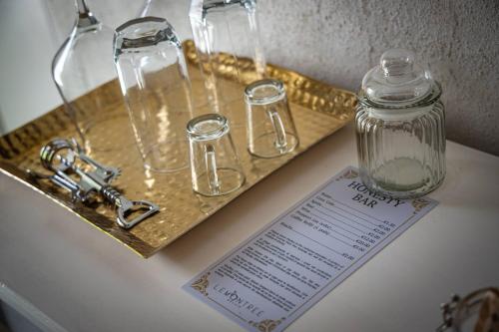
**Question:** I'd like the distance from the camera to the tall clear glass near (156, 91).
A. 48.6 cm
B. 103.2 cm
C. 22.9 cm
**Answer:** B.

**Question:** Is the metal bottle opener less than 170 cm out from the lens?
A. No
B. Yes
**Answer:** B.

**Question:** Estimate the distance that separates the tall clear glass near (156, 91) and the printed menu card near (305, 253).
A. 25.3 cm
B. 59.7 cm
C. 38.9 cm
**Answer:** A.

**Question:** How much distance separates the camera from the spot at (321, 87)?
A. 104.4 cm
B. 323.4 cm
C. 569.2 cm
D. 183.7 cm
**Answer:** A.

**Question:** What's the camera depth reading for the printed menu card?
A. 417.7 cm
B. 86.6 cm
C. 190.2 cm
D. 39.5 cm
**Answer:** B.

